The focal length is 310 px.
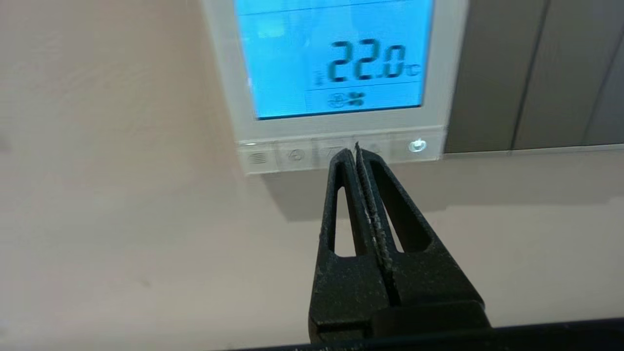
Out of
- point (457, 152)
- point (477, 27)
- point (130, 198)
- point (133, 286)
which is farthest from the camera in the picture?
point (133, 286)

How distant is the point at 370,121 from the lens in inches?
4.83

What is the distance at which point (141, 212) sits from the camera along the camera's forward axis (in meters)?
0.170

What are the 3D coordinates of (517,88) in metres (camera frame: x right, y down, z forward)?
(0.077, -0.034, 0.118)

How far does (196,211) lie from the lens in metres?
0.169

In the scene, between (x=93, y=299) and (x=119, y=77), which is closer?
(x=119, y=77)

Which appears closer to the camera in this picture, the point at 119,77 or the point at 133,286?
the point at 119,77

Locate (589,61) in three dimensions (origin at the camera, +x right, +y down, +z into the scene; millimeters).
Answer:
(100, -42, 113)

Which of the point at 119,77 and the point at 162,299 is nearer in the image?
the point at 119,77

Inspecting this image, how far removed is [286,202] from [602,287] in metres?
0.215

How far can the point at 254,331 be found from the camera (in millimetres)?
227

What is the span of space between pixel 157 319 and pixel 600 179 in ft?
0.925

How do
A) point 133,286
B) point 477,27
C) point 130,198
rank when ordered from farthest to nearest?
point 133,286, point 130,198, point 477,27

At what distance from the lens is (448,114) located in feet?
0.398

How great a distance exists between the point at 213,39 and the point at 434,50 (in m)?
0.076

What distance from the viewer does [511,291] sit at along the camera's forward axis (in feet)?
0.680

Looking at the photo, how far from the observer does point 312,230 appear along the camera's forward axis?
17.6 centimetres

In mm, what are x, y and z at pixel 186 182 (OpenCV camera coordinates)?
(-64, 3, 159)

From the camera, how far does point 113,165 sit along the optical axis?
15.4 cm

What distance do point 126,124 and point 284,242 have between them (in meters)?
0.099

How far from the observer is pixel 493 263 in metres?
0.193

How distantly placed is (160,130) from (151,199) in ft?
0.137

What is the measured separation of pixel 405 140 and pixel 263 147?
2.25 inches
